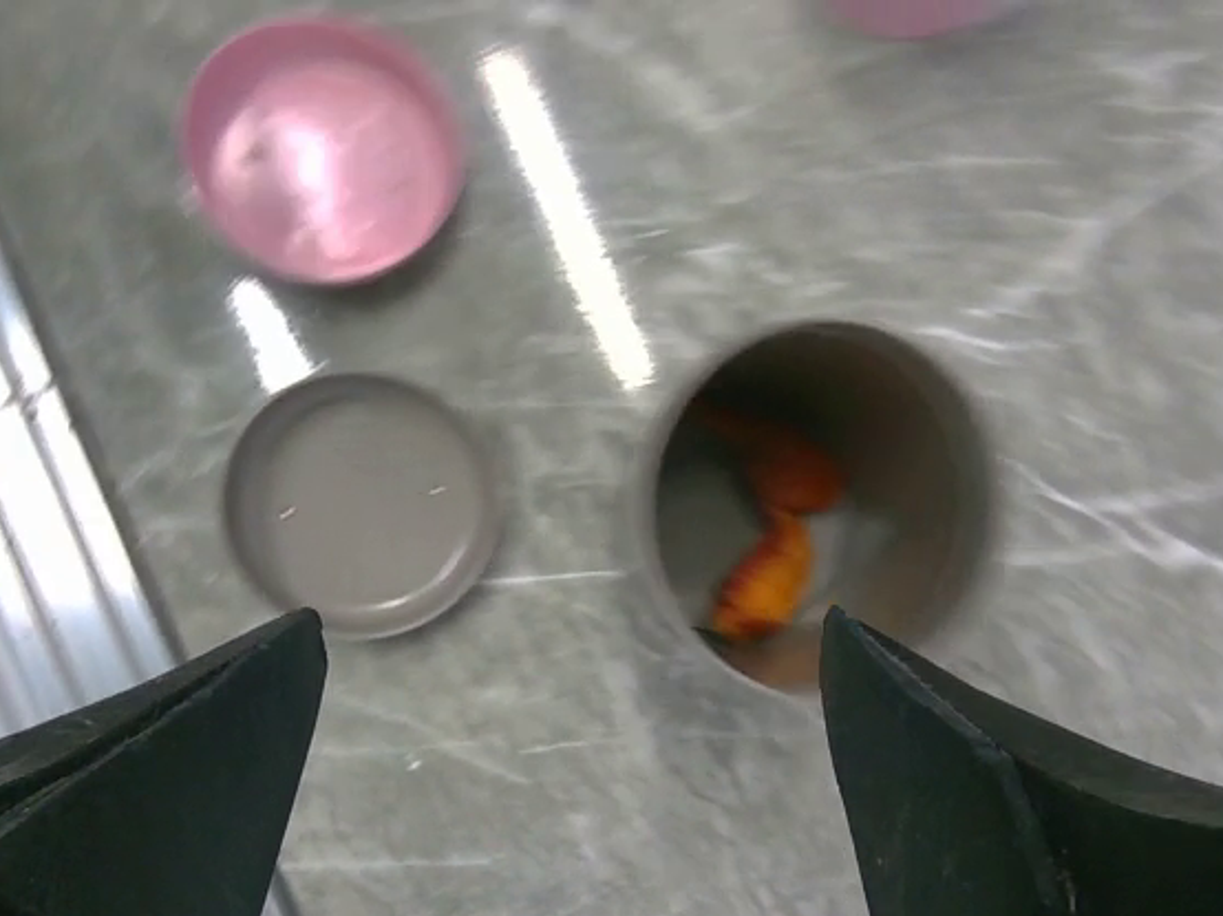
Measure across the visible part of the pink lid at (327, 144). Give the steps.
Real span ~ 11.1 cm
Opposite edges: (203, 207), (440, 88)
Apparent span = sqrt((440 - 203)**2 + (207 - 88)**2) = 265 px
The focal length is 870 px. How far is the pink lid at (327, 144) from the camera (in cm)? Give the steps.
Distance = focal length * real span / apparent span = 870 * 11.1 / 265 = 36.4 cm
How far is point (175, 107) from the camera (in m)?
0.387
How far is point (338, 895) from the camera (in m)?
0.387
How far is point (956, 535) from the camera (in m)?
0.256
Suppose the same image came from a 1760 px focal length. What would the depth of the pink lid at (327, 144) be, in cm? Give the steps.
Distance = focal length * real span / apparent span = 1760 * 11.1 / 265 = 73.7 cm
